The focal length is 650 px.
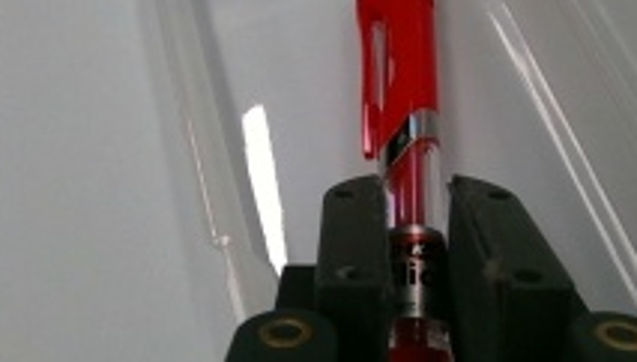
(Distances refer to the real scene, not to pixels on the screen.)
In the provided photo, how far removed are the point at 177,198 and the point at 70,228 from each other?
25mm

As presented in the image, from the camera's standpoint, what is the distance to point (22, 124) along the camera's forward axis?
15.5 cm

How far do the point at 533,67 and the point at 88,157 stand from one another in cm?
9.8

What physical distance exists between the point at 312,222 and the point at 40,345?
6.0cm

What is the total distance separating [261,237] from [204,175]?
0.020 meters

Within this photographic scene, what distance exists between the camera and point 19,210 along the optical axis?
0.146m

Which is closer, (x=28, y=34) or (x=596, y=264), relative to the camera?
(x=596, y=264)

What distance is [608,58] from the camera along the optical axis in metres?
0.126

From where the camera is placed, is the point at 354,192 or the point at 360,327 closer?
the point at 360,327

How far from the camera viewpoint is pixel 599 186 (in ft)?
0.383

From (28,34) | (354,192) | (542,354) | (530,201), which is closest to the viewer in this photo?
(542,354)

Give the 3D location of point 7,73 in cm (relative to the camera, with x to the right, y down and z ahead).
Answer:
(-7.6, -2.6, 16.3)

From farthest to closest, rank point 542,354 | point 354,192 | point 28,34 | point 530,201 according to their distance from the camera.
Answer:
point 28,34
point 530,201
point 354,192
point 542,354

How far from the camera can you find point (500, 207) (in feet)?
0.276

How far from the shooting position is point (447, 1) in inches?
5.53

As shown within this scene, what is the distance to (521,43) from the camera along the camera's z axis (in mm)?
132

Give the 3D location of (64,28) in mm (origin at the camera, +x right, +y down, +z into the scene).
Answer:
(-63, -38, 164)

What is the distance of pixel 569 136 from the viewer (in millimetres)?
122

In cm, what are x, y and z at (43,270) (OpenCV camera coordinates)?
(-5.7, 1.9, 13.8)

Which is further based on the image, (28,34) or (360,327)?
(28,34)

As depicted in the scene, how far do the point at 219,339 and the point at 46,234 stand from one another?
0.155 feet

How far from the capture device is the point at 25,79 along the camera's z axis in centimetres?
16.1
